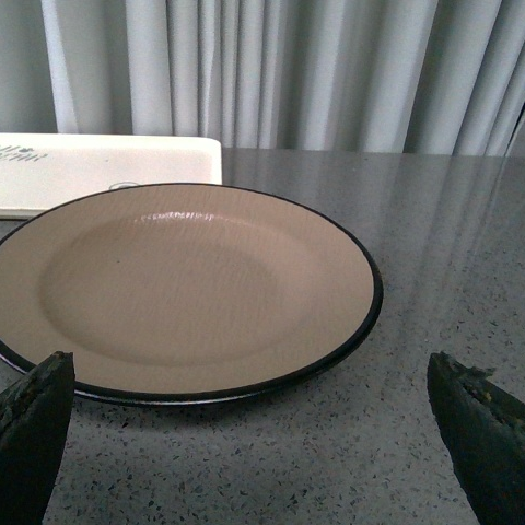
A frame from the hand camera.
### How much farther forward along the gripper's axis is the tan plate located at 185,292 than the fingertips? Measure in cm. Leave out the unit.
15.1

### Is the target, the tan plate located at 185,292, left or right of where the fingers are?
left

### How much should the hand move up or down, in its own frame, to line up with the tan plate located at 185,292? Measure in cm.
7.9 down

